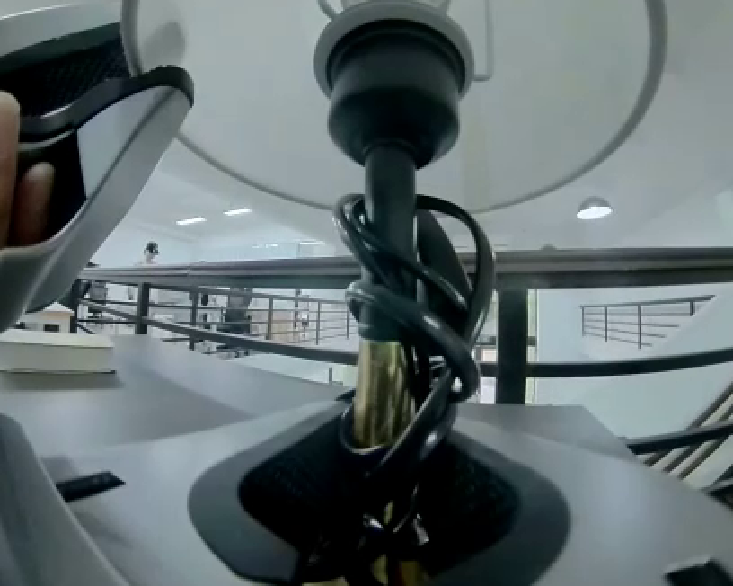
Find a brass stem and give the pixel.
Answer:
(376, 380)

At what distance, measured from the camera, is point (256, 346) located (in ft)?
2.512

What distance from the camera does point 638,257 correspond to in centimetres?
37.3

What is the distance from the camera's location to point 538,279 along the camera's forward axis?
0.460m

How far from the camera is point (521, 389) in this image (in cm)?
46.5

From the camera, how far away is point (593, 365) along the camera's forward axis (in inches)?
16.90

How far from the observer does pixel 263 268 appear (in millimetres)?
717
